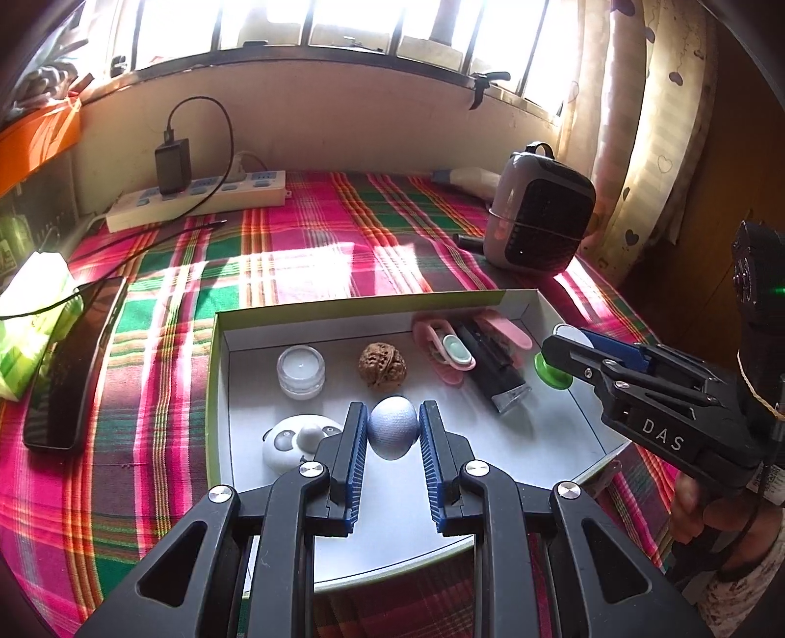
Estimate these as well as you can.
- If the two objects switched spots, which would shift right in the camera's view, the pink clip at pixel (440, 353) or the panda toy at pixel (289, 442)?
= the panda toy
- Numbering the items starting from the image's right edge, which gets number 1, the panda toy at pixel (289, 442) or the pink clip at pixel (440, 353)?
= the pink clip
